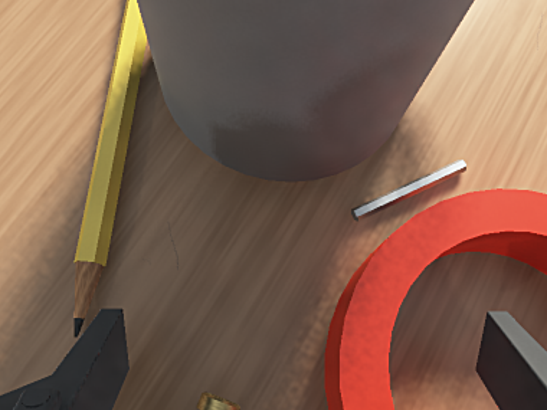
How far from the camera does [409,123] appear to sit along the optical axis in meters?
0.173

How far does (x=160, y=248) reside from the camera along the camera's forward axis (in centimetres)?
15.3

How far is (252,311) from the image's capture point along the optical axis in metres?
0.149

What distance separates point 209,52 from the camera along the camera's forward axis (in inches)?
4.28

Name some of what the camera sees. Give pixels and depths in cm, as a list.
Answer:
- mug [307, 7]: 8.8 cm
- pencil [108, 160]: 15.3 cm

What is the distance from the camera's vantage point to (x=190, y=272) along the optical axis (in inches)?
5.96

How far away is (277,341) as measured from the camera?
5.76 inches

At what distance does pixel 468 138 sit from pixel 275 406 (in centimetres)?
10.9

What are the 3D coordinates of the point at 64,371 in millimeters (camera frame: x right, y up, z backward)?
(-43, -34, -101)

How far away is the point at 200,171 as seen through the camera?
162 mm

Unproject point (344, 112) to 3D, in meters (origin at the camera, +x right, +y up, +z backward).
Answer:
(0.017, 0.022, -0.123)

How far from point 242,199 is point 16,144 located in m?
0.073

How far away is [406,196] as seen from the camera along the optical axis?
161mm
